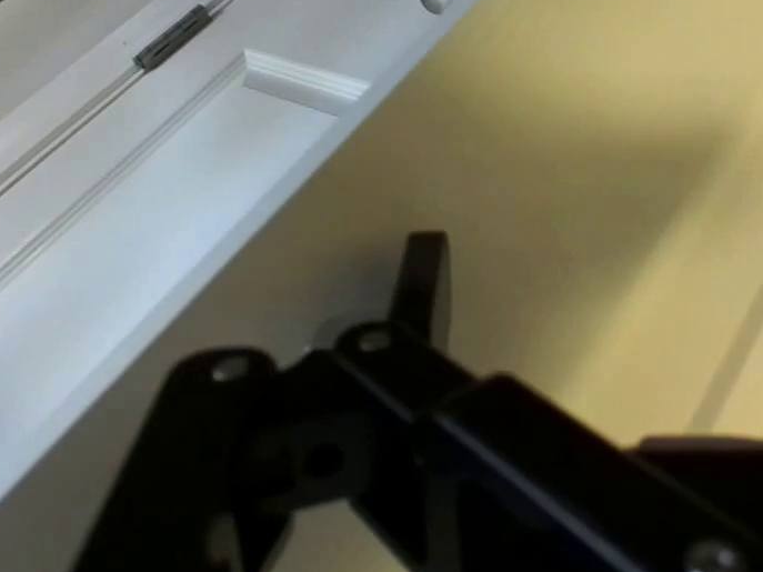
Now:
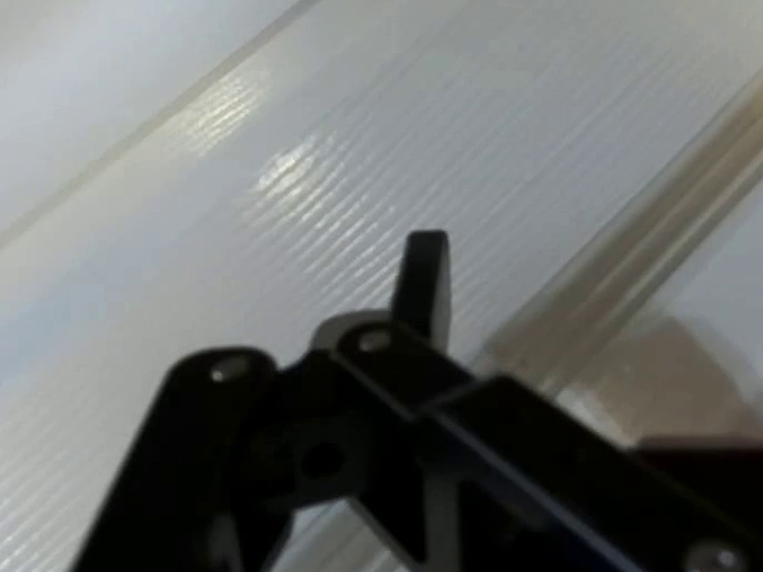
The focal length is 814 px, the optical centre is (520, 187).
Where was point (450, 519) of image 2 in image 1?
on the gripper
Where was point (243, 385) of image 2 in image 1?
on the gripper
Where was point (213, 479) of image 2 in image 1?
on the gripper
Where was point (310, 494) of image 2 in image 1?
on the gripper
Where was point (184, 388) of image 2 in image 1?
on the gripper
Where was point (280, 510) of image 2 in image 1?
on the gripper
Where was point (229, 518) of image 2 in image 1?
on the gripper
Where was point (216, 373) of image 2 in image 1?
on the gripper
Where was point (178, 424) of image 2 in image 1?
on the gripper
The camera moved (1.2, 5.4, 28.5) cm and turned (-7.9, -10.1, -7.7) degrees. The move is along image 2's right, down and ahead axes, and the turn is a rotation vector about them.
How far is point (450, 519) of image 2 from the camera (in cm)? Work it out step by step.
Match in image 1: it moves with the camera, so can't triangulate
Depth by eye ≈ 9.6 cm
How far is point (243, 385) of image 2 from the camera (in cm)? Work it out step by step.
Match in image 1: it moves with the camera, so can't triangulate
Depth by eye ≈ 10.3 cm
